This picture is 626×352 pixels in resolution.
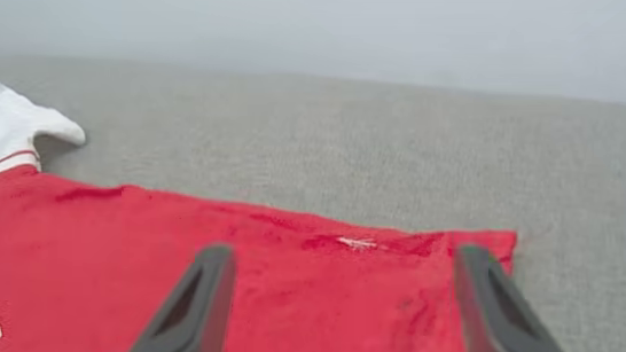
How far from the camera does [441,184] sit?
1.075ft

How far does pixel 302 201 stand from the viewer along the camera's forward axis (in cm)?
32.3

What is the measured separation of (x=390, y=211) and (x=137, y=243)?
138mm

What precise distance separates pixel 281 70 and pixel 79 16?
0.876ft

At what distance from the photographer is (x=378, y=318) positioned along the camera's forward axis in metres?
0.252

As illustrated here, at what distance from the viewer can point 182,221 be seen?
0.313 m

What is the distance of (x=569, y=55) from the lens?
581 mm

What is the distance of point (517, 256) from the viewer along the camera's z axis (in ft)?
0.915

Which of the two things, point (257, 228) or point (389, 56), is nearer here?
point (257, 228)

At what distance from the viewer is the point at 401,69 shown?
2.109ft

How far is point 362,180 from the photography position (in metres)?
0.336

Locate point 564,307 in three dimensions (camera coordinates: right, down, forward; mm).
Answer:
(117, 61, 251)

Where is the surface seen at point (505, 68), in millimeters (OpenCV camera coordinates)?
(206, -116, 608)

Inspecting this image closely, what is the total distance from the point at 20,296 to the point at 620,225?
12.32 inches

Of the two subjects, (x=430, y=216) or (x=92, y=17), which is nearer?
(x=430, y=216)

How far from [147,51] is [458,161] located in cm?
50.6

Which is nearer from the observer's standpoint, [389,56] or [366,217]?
[366,217]

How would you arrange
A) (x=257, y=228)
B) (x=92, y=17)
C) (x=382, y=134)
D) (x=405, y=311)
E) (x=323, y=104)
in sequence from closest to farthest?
(x=405, y=311), (x=257, y=228), (x=382, y=134), (x=323, y=104), (x=92, y=17)

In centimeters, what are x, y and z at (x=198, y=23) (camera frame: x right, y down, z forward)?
(-13.5, -17.9, 68.7)

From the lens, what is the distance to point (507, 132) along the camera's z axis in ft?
1.225

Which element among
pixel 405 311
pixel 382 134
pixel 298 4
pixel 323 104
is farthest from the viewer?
pixel 298 4

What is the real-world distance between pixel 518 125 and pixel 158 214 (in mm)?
242

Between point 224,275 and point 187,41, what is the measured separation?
648mm
